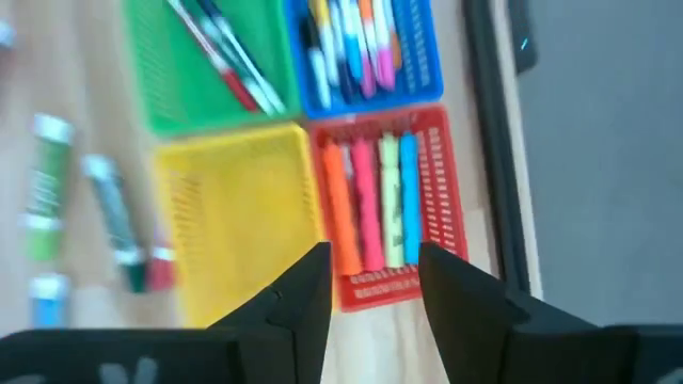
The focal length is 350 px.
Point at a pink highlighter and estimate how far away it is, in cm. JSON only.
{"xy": [374, 255], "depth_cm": 30.7}
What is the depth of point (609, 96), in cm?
128.9
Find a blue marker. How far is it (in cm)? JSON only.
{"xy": [409, 142], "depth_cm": 31.0}
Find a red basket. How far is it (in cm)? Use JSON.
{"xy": [368, 289], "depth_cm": 29.3}
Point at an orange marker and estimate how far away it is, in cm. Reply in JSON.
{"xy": [347, 257], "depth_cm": 30.6}
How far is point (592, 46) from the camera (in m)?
1.270
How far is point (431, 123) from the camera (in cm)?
29.4
